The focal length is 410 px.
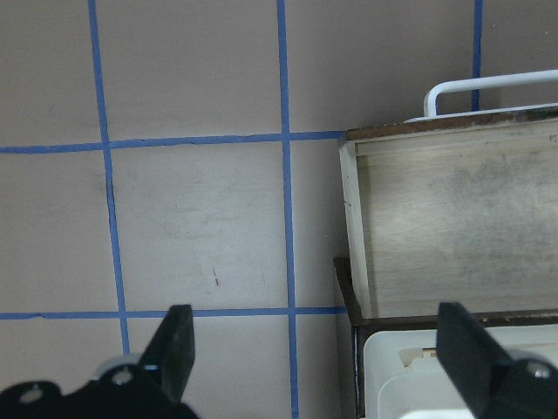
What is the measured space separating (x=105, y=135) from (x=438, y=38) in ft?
1.440

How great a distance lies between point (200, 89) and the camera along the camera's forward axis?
51.9 centimetres

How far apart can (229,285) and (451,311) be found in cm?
44.7

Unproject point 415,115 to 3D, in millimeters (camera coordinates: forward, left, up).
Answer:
(513, -163, 116)

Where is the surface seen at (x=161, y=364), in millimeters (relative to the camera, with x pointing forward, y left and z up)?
(110, 34, -42)

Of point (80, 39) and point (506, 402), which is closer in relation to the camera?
point (506, 402)

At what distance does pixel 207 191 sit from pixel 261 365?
0.828 feet

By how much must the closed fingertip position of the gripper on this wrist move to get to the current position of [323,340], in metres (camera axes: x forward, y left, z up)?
(0.400, -0.039, -0.142)

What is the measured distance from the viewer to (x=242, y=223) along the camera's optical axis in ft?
1.778

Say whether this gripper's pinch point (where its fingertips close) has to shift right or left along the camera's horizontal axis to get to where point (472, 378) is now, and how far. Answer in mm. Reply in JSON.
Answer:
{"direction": "right", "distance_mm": 41}

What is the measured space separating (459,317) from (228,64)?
0.459 m

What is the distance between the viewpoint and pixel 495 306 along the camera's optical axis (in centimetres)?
41.0

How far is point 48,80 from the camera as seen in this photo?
52.6 centimetres

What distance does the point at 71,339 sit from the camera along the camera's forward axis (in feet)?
1.891

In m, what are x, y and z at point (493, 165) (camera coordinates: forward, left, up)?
(0.401, -0.204, 0.042)

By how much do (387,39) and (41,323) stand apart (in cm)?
60.4

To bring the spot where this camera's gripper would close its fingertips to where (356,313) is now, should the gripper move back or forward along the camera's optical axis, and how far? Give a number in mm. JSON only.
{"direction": "forward", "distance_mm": 198}

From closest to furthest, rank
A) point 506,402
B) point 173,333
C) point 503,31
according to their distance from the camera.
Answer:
1. point 506,402
2. point 173,333
3. point 503,31

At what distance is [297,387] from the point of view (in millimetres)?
570

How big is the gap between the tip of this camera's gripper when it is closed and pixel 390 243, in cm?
27.0

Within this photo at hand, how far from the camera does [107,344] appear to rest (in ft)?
1.886

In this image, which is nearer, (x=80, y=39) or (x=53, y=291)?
(x=80, y=39)

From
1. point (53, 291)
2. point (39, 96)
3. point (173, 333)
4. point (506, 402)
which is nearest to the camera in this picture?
point (506, 402)

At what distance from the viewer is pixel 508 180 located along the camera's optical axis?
1.316ft

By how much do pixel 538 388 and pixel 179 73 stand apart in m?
0.513

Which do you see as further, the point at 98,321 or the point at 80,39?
the point at 98,321

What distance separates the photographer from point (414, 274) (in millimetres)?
412
